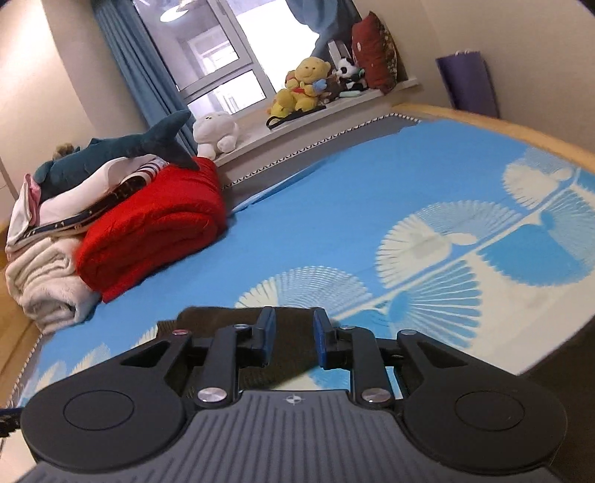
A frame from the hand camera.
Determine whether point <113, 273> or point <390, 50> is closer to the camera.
point <113, 273>
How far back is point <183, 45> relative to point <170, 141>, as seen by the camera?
696 mm
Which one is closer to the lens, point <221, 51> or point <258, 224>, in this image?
point <258, 224>
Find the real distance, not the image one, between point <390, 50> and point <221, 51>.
1288 mm
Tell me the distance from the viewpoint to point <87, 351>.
635 mm
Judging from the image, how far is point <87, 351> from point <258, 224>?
673 mm
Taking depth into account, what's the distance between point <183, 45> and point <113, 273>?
1741 mm
